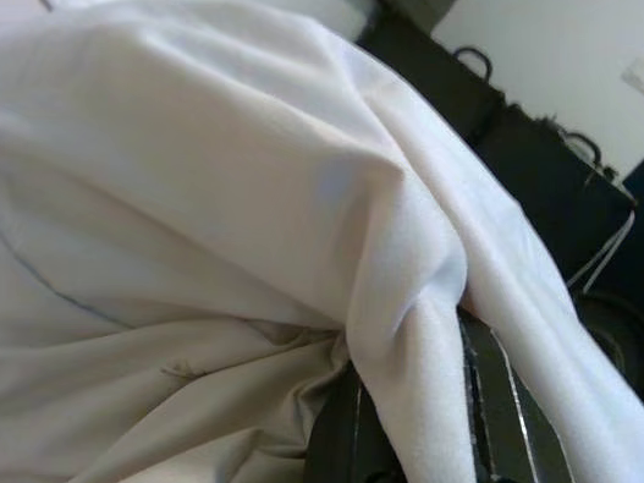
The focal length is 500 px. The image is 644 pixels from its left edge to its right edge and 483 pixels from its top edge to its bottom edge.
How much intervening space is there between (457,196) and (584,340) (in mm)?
40

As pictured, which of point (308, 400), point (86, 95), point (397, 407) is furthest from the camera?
point (86, 95)

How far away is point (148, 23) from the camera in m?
0.109

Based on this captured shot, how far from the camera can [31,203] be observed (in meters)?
0.122

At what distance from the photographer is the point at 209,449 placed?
8.5 cm

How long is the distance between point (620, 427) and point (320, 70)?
0.297ft

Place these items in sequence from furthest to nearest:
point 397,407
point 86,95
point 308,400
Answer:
point 86,95
point 308,400
point 397,407

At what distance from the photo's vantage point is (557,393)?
3.27 inches

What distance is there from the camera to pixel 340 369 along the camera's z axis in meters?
0.085

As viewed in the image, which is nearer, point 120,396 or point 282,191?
point 282,191

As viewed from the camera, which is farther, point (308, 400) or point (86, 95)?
point (86, 95)

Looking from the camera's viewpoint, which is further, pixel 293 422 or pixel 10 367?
pixel 10 367

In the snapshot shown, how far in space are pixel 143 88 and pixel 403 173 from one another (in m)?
0.057

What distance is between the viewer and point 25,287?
12.7cm

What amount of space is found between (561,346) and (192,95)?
8.3 centimetres

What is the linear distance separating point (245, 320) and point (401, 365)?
4.5cm

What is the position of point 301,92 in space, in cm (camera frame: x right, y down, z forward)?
(-0.4, -2.9, 9.7)

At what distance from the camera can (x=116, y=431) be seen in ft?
0.364

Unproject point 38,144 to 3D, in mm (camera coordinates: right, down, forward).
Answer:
(-62, -21, 111)

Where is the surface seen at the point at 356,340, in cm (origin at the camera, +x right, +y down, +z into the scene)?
(0.5, 1.5, 7.3)

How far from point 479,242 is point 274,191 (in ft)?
0.130

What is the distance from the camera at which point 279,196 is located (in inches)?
3.38

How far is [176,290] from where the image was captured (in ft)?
0.350
